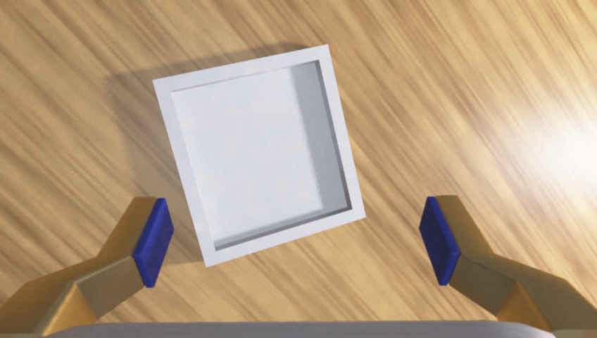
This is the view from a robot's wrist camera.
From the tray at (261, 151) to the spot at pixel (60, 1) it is 13.1 centimetres.
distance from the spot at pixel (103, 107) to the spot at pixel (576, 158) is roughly 32.8 centimetres
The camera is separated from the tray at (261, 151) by 22.6 centimetres.
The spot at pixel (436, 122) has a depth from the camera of 25.5 centimetres.
